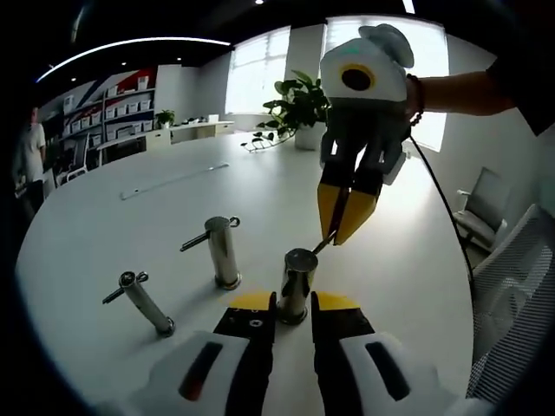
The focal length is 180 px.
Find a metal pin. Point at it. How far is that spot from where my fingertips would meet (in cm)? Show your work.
Where the fingertips would meet: at (295, 297), depth ≈ 11.6 cm
Metal pin: at (301, 262), depth ≈ 10.3 cm
Ahead = object depth - fingertip depth = 10.3 - 11.6 = -1.3 cm
Right of the fingertips ≈ 0.3 cm
Down from the fingertips ≈ -2.9 cm
Straight-line distance = √(ahead² + right² + down²) = √((-1.3)² + 0.3² + (-2.9)²) = 3.2 cm
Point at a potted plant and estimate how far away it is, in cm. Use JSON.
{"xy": [297, 114], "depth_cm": 63.5}
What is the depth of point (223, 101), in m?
3.61
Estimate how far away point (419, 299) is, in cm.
14.4
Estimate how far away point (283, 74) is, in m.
2.52
